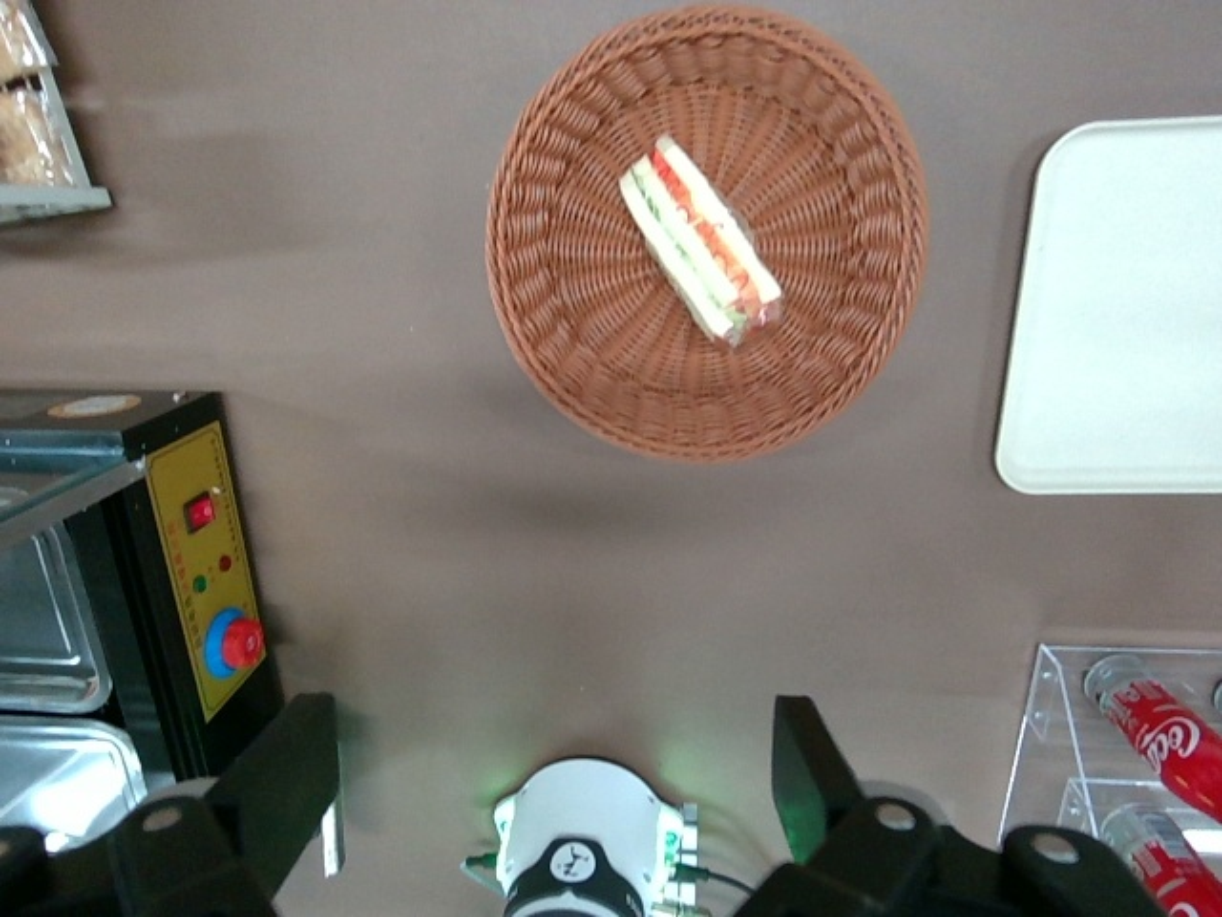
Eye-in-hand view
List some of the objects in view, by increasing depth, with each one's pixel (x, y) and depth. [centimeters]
- wrapped sandwich: [705, 253], 44.7 cm
- round wicker basket: [812, 151], 50.1 cm
- red soda bottle: [1180, 747], 52.3 cm
- white shelf rack: [69, 203], 53.6 cm
- red soda bottle: [1152, 845], 54.3 cm
- white tray: [1114, 381], 55.0 cm
- black toaster oven: [136, 660], 55.1 cm
- clear acrylic rack: [1074, 767], 66.9 cm

